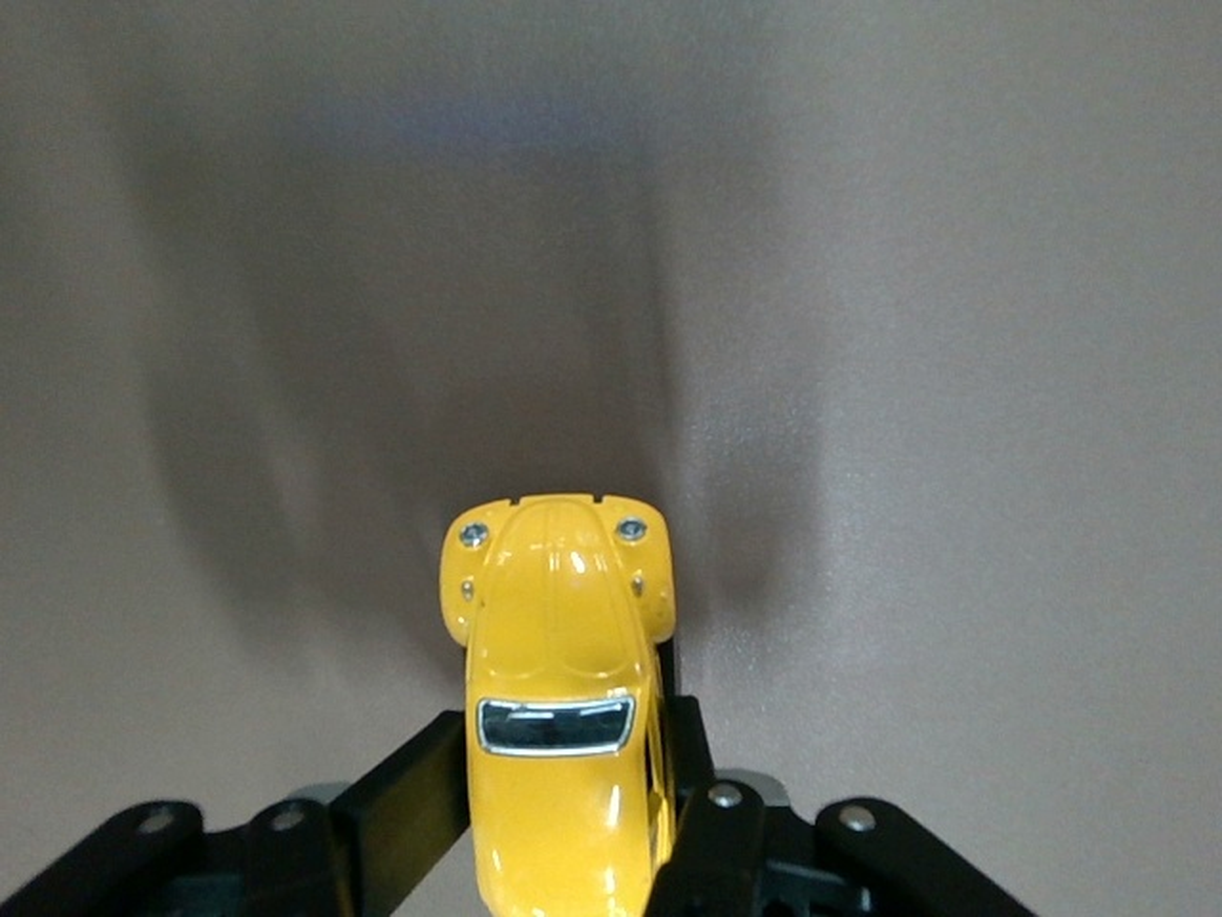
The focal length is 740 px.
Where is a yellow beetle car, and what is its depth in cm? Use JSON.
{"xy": [556, 713], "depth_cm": 13.3}
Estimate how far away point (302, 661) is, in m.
0.167
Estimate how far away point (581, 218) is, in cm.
14.5
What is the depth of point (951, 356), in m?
0.148
